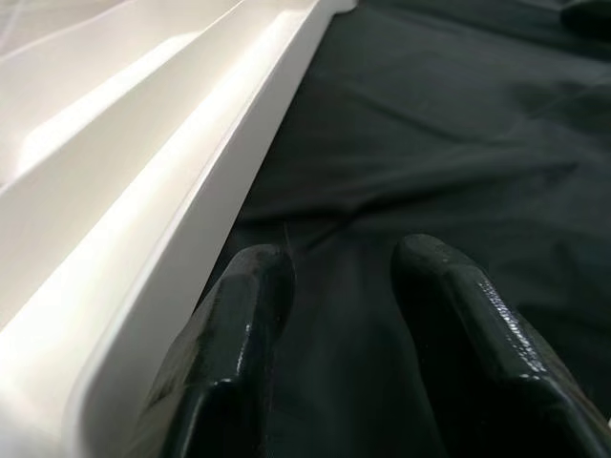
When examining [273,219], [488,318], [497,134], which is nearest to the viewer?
[488,318]

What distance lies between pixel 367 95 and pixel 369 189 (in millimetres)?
107

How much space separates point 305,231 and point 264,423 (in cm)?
9.9

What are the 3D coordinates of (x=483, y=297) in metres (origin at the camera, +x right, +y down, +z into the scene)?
(0.029, 0.012, 0.065)

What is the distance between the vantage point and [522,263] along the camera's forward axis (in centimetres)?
15.1

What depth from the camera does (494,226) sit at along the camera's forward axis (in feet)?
0.546

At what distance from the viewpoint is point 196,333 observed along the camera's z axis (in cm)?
6.2

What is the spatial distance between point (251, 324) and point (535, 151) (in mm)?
205

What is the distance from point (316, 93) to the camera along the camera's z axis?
25.2 centimetres

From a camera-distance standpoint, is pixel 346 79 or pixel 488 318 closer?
pixel 488 318

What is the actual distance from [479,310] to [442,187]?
12.6 centimetres

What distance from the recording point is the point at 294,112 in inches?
9.17

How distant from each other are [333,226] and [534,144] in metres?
0.137

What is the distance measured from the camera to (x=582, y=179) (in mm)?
195

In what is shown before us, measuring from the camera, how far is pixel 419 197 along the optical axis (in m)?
0.175

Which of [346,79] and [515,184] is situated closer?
[515,184]

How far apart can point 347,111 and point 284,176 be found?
8.2cm

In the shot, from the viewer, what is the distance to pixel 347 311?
12.5cm

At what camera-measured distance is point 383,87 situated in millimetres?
264

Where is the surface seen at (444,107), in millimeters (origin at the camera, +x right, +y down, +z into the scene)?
(86, -78, 249)

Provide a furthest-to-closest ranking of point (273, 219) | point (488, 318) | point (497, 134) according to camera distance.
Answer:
point (497, 134), point (273, 219), point (488, 318)

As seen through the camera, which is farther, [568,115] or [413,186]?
[568,115]

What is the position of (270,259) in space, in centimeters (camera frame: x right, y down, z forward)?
(-0.9, 0.7, 8.5)
